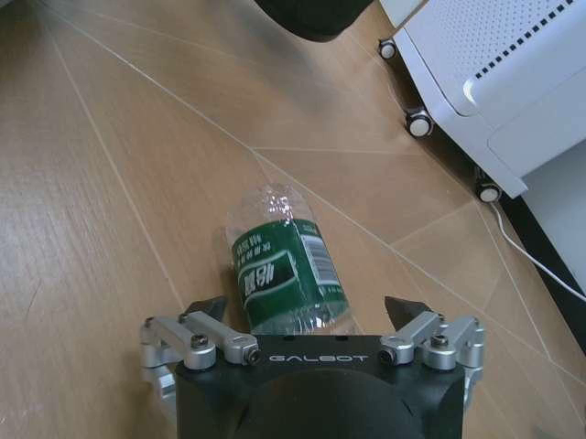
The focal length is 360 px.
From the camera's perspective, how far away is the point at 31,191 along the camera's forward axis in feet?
0.61

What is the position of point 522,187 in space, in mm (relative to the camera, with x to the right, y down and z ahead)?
(564, -83, 856)

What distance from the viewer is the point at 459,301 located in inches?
18.28

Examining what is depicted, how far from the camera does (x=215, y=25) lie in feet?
1.42

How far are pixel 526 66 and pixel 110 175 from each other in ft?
2.47

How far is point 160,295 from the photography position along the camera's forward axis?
0.20 meters

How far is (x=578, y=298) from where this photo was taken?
791 mm

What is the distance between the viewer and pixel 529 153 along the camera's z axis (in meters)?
0.79

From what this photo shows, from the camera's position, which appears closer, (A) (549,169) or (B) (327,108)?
(B) (327,108)

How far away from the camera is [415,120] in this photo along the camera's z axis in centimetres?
77.4

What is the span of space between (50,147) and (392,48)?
111.8 centimetres

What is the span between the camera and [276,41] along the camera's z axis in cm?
54.6

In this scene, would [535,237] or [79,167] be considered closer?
[79,167]

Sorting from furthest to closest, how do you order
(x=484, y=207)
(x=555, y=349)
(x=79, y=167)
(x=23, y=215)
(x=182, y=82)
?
(x=484, y=207)
(x=555, y=349)
(x=182, y=82)
(x=79, y=167)
(x=23, y=215)

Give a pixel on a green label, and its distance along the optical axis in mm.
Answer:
(288, 269), 201 mm

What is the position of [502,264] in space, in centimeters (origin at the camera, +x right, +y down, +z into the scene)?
(42.8, 8.5, 71.1)

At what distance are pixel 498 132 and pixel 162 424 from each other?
0.83 metres

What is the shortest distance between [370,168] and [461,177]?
50.7 cm
